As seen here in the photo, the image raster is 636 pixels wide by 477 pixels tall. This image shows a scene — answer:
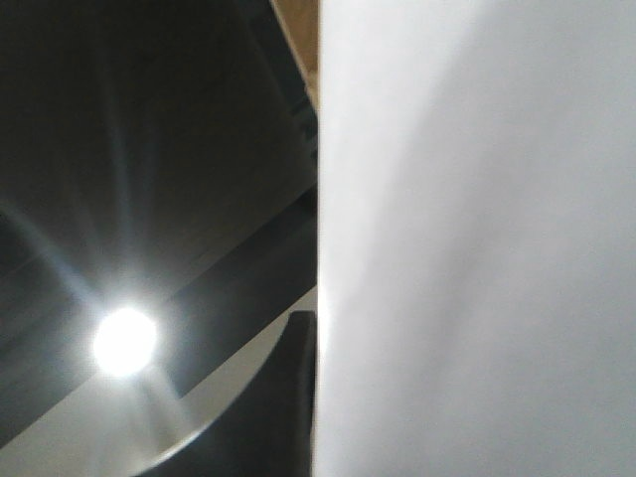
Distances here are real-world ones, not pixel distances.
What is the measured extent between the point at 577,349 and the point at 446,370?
0.02m

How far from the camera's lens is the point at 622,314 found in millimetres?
67

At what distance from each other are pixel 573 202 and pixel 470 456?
41 millimetres

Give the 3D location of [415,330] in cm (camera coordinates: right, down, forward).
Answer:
(1.6, 1.8, 8.1)

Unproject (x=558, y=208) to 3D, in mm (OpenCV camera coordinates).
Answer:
(32, -2, 66)

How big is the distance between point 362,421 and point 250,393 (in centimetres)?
2.0

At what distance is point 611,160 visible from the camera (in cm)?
6.3

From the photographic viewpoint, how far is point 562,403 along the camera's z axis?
0.238 ft

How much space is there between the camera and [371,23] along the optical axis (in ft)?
0.26

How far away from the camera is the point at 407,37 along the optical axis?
0.07 m

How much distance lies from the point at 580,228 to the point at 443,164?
21 mm

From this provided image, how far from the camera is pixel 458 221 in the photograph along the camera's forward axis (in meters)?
0.07

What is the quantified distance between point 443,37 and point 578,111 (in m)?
0.02

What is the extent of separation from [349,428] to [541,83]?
0.06 m

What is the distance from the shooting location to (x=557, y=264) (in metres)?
0.07

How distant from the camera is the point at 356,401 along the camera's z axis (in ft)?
0.28

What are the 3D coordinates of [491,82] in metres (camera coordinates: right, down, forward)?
(0.025, -0.020, 0.070)

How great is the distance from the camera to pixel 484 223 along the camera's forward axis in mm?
73
